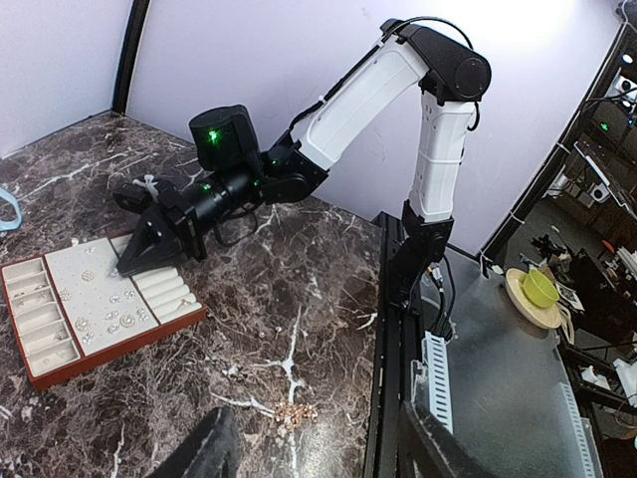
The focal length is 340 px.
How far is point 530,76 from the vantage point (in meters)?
0.551

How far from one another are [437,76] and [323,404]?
39.1cm

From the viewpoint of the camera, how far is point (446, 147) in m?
0.411

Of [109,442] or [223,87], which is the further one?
[223,87]

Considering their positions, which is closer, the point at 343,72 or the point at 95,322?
the point at 95,322

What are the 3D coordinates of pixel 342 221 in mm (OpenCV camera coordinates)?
(66, -38, 690)

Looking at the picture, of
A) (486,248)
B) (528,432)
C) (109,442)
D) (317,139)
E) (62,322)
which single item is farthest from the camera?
(486,248)

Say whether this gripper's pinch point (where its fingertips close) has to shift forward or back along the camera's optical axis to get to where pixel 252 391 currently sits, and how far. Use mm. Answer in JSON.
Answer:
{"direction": "forward", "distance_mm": 246}

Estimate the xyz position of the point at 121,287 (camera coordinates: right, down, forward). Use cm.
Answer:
(-21.1, 5.2, 34.1)

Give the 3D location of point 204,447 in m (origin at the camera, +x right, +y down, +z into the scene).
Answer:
(-0.025, 0.048, 0.067)

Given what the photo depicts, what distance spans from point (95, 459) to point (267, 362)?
21.8 centimetres

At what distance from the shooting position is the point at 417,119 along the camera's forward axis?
0.671 metres

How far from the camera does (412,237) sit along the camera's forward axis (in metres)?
0.522

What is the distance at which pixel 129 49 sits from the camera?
66.2 centimetres

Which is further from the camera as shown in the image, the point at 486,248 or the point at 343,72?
the point at 486,248

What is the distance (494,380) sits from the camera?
1.573ft

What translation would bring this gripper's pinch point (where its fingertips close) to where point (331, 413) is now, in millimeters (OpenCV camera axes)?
(22, 140, 258)

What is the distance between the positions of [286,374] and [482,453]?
0.293 meters

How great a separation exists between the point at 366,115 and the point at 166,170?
0.397 meters

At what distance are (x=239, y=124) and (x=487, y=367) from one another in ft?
1.743

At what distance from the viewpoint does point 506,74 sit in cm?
56.5

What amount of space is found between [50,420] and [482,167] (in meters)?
0.844

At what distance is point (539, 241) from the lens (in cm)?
359.3

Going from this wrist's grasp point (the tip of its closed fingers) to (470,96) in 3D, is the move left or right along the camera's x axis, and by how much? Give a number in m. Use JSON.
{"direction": "right", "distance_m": 0.184}

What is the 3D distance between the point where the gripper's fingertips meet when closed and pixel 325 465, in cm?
27.1

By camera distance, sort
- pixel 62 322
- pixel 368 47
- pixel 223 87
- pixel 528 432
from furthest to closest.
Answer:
1. pixel 223 87
2. pixel 368 47
3. pixel 528 432
4. pixel 62 322

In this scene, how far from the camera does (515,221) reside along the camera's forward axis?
71.9 cm
